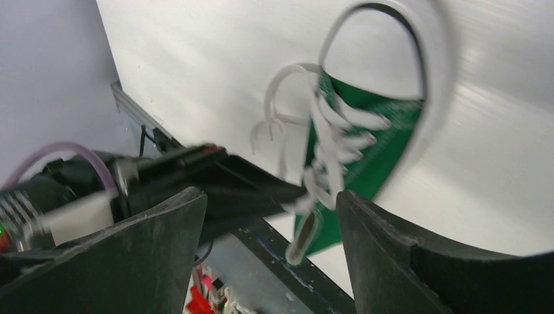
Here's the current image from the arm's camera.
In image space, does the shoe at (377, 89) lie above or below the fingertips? Above.
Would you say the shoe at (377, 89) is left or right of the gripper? Right.
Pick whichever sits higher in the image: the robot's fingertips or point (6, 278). The robot's fingertips.
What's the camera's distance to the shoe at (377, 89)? About 18.5 cm.
